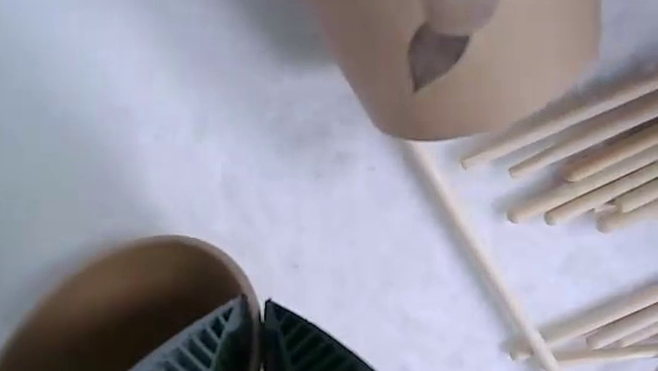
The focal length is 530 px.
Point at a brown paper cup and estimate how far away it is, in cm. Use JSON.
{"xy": [456, 36], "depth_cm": 9.1}
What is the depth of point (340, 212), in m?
0.172
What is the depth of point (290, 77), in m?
0.150
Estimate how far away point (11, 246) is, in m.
0.172
